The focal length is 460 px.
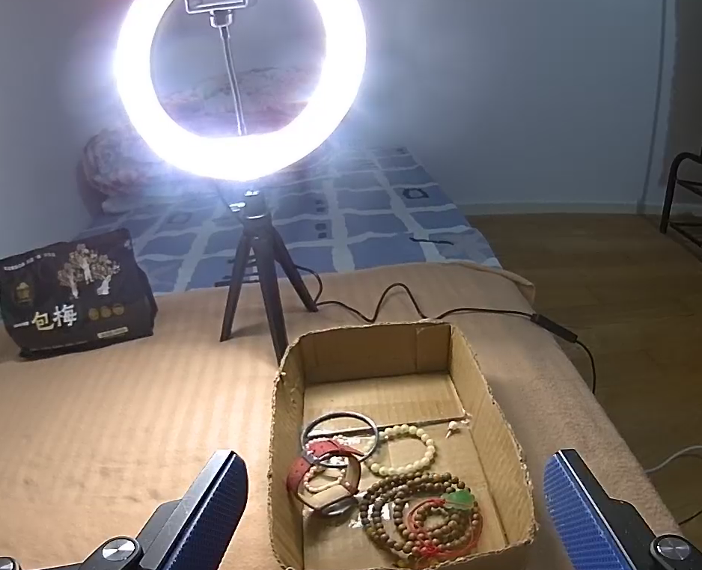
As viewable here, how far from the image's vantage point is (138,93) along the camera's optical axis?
16.70 inches

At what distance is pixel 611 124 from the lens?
1.672m

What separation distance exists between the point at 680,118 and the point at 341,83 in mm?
2022

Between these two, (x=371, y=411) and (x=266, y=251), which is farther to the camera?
(x=266, y=251)

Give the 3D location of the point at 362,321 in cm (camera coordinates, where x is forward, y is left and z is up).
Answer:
(59.1, -1.5, -4.6)

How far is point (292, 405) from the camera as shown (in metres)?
0.416

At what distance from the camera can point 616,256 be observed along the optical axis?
146.4 cm

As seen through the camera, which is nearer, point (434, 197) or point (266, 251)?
point (266, 251)

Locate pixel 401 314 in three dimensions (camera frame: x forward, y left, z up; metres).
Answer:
(0.595, -0.065, -0.038)

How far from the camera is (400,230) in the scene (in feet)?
2.941

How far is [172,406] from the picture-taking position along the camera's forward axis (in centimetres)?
47.0

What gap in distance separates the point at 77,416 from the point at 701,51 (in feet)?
8.143

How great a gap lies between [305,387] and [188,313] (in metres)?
0.268

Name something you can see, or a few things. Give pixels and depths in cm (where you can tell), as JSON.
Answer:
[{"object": "black snack bag", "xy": [72, 295], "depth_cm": 56.0}, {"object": "red-strap watch", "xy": [323, 479], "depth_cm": 36.7}, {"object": "small tripod", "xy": [258, 240], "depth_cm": 50.3}, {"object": "open cardboard box", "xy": [514, 434]}, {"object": "dark bangle", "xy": [342, 426]}, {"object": "green pendant", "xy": [459, 500], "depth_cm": 31.4}]

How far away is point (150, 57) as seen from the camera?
1.338ft

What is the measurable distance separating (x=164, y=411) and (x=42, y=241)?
2.663 ft

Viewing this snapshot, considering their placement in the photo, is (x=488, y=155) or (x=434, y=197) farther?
(x=488, y=155)

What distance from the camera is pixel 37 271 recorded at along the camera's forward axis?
0.540 meters
